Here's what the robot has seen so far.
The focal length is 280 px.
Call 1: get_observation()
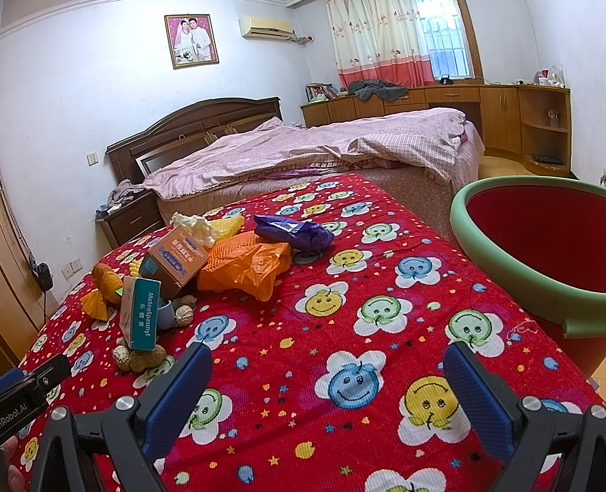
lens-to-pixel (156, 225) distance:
1.8 m
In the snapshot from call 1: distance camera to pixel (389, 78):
2.9 m
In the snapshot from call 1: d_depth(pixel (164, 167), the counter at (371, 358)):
1.8 m
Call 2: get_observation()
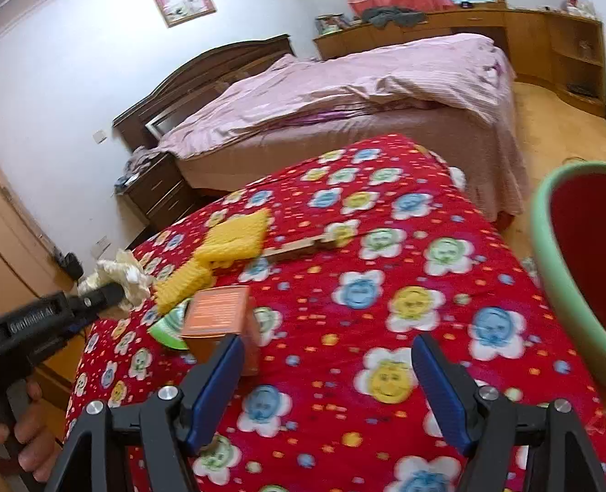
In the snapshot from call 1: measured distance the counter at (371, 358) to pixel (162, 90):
2.7 m
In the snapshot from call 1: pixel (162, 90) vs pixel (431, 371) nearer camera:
Pixel (431, 371)
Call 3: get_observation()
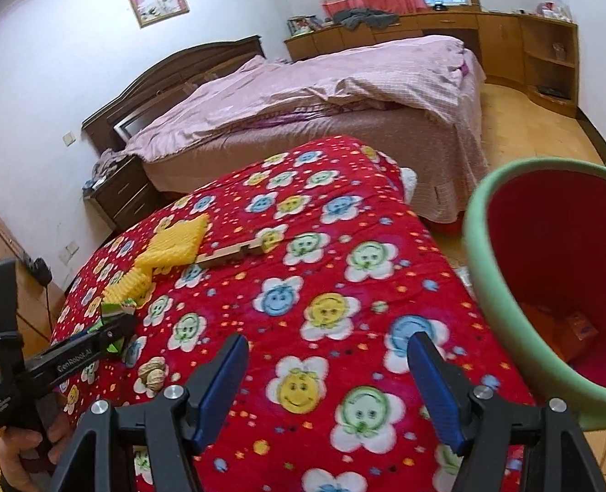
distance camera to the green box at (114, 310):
0.2 m
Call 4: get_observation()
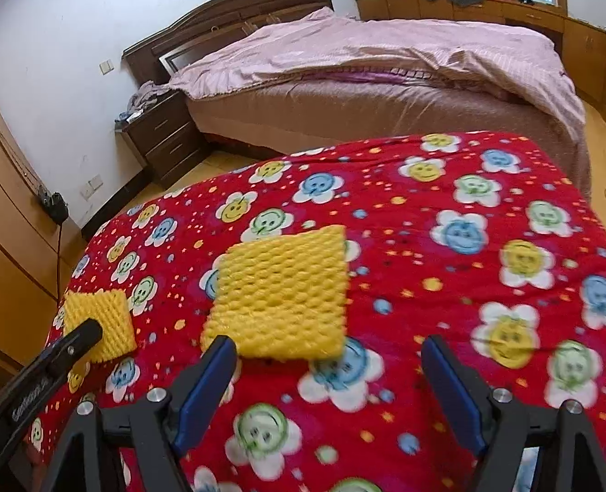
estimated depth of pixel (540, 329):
0.1 m
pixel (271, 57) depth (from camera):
1.1 m
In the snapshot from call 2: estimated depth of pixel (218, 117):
1.7 m
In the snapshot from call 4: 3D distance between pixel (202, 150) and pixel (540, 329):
1.9 m
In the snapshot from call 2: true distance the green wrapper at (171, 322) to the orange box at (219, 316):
0.1 m
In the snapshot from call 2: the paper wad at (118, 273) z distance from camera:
0.2 m
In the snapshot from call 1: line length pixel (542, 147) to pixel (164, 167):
3.3 m
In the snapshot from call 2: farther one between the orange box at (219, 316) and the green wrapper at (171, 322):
The green wrapper
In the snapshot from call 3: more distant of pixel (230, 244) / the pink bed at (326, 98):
The pink bed at (326, 98)
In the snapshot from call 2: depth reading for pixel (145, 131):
1.8 m
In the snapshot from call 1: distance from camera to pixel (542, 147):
1.7 m
